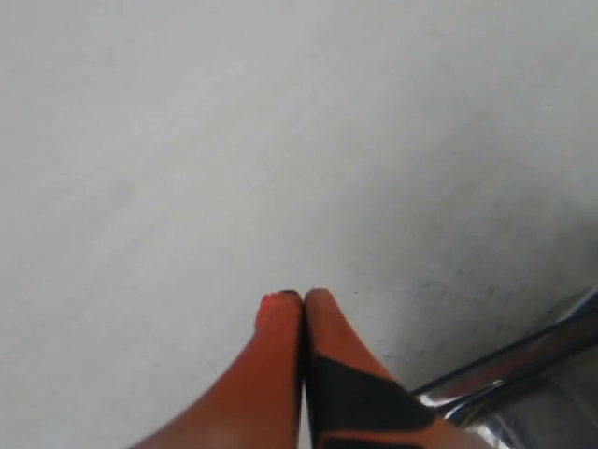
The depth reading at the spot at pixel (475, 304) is 0.24m.
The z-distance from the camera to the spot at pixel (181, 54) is 0.27m.
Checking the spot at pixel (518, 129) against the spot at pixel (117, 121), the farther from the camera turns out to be the spot at pixel (518, 129).
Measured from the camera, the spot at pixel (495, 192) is 0.27m away.
